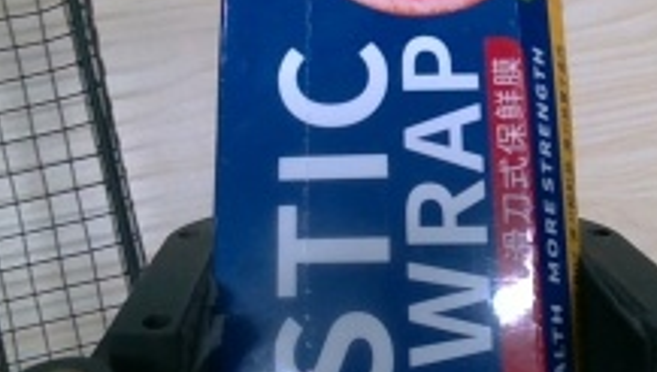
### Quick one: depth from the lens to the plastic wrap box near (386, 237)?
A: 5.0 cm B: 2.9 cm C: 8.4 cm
C: 8.4 cm

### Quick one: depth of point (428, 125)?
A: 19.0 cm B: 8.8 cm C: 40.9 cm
B: 8.8 cm

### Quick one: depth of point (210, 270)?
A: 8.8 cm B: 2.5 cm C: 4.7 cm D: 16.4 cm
A: 8.8 cm

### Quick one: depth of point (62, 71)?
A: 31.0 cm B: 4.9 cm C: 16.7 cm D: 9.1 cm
A: 31.0 cm

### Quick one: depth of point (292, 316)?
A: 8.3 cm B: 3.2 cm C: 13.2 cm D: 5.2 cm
A: 8.3 cm

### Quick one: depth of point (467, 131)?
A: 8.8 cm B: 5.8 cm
A: 8.8 cm

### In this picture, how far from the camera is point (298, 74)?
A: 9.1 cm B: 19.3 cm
A: 9.1 cm

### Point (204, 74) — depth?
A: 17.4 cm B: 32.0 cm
B: 32.0 cm

